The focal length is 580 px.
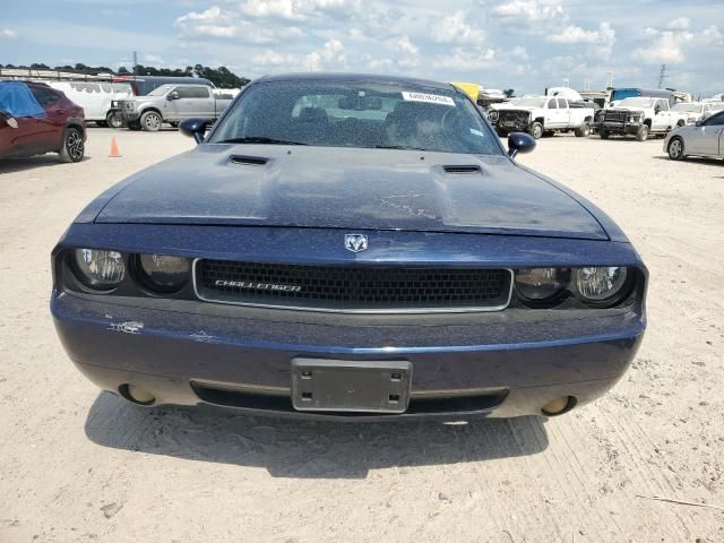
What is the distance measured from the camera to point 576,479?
90.2 inches

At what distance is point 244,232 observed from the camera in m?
1.88

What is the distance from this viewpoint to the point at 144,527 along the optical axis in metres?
1.96

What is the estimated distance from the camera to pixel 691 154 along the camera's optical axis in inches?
623

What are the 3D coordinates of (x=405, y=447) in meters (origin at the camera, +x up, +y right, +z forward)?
(-0.74, 0.18, 2.43)

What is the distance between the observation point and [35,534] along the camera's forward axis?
190 centimetres

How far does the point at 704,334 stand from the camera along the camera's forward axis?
3.78 m

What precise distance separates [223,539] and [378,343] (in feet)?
2.76

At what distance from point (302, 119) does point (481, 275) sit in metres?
1.72

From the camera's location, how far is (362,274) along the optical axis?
190cm

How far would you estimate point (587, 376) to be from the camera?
6.62 feet

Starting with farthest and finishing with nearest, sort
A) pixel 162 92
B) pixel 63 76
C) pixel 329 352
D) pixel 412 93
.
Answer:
pixel 63 76, pixel 162 92, pixel 412 93, pixel 329 352

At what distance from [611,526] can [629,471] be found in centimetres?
39

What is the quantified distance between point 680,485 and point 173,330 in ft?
6.54

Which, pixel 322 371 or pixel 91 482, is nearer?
pixel 322 371

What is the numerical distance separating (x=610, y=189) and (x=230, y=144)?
884 cm

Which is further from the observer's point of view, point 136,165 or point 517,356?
point 136,165

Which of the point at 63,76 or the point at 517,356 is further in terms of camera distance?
the point at 63,76

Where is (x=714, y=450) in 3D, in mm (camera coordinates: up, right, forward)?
(-772, 1517, 2498)

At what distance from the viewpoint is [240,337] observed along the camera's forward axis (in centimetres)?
182

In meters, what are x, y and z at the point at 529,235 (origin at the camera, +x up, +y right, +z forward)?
(0.12, 0.56, 1.95)

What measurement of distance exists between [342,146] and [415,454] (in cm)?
160

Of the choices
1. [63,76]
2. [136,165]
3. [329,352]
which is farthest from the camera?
[63,76]
